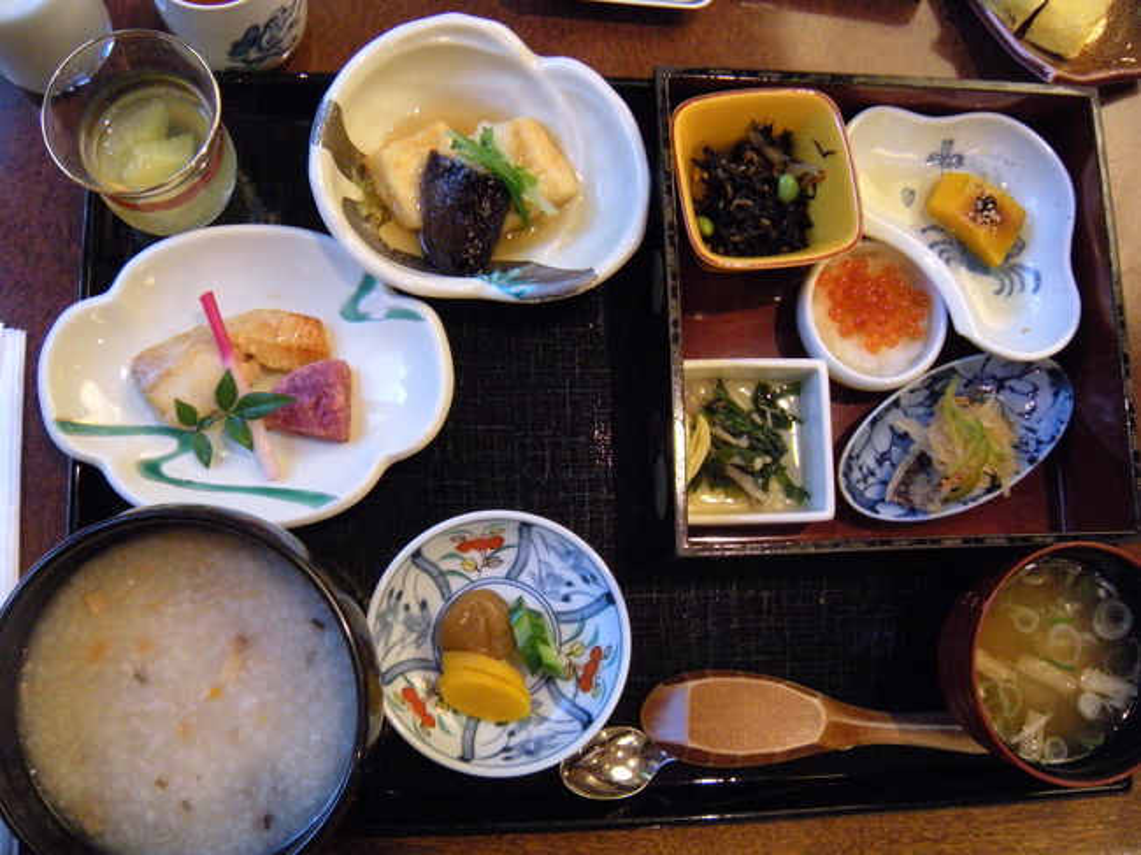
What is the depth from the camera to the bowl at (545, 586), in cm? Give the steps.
Opposite edges: (499, 510), (499, 779)
True size across the view ≈ 12.1 cm
Apparent size = 779 − 510 = 269 px
Focal length ≈ 1150 px
Depth = focal length × true size / apparent size = 1150 × 12.1 / 269 = 51.7 cm
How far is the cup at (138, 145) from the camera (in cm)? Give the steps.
Opposite edges: (140, 28), (142, 232)
True size across the view ≈ 9.2 cm
Apparent size = √((142 − 140)² + (232 − 28)²) = 204 px
Depth = focal length × true size / apparent size = 1150 × 9.2 / 204 = 51.9 cm
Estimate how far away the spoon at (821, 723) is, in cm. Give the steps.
Opposite edges: (641, 729), (965, 729)
True size across the view ≈ 15.1 cm
Apparent size = 965 − 641 = 324 px
Depth = focal length × true size / apparent size = 1150 × 15.1 / 324 = 53.6 cm
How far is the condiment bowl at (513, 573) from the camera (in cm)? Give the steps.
Opposite edges: (498, 510), (498, 779)
True size across the view ≈ 12.1 cm
Apparent size = 779 − 510 = 269 px
Depth = focal length × true size / apparent size = 1150 × 12.1 / 269 = 51.7 cm
